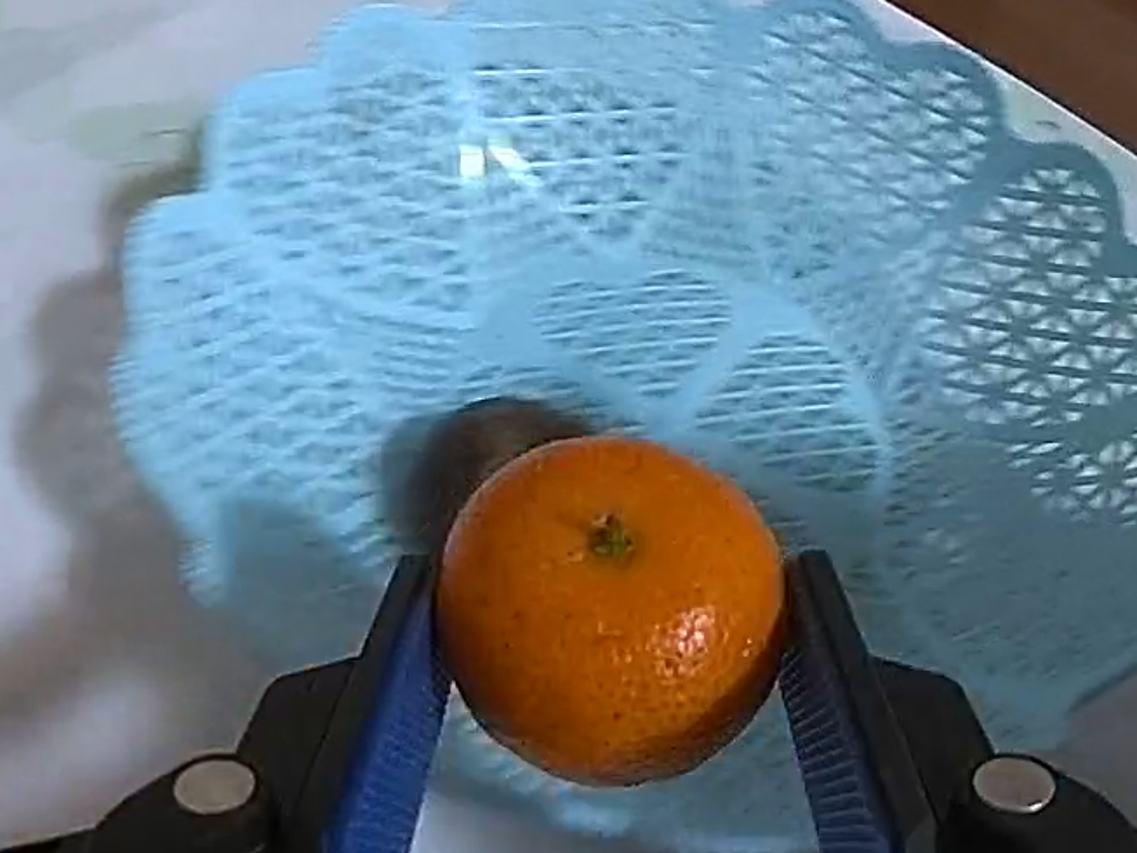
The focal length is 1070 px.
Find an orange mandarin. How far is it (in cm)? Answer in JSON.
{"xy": [611, 605], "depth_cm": 10.1}
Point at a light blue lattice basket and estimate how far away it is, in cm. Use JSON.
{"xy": [798, 223], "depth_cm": 27.4}
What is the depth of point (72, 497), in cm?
21.0
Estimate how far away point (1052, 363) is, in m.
0.23
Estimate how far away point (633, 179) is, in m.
0.28
